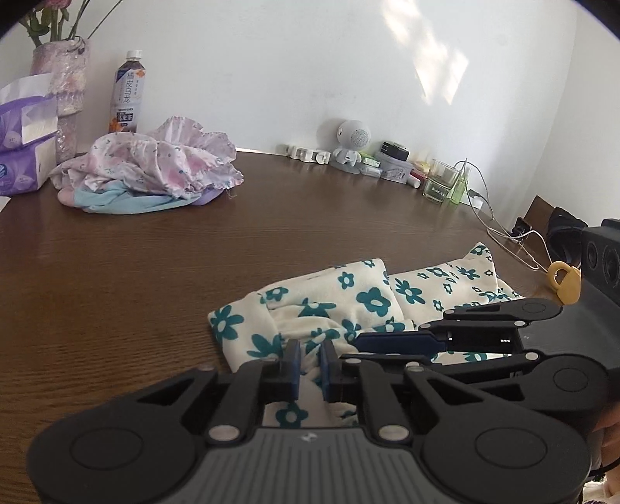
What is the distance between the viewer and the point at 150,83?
40.7 cm

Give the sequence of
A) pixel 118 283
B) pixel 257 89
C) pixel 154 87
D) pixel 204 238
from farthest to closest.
pixel 257 89 → pixel 154 87 → pixel 204 238 → pixel 118 283

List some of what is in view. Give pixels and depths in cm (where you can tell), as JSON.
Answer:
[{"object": "glass", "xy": [442, 180]}, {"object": "brown table", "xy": [155, 271], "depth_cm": 21.8}, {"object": "tea bottle", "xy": [128, 97], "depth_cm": 36.6}, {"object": "yellow padlock", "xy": [562, 281]}, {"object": "vase", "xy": [68, 78]}]

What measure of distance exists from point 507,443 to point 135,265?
0.864ft

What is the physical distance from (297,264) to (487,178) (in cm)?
116.4

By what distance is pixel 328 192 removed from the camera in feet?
1.629

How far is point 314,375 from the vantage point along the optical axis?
0.510ft

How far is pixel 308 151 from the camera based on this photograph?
2.058 ft

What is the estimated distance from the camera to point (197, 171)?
1.028 feet

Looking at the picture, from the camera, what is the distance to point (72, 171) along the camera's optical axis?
26.0 cm

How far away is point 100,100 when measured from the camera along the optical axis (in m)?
0.366

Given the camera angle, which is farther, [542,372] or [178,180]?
[178,180]

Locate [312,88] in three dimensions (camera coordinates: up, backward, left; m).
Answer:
(0.453, -0.570, -0.005)

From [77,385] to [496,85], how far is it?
51.89 inches

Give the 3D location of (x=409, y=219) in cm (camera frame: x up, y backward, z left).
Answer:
(11.4, -50.5, -18.4)

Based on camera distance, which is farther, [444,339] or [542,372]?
[444,339]

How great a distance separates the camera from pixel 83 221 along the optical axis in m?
0.242

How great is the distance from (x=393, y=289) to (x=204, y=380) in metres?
0.209
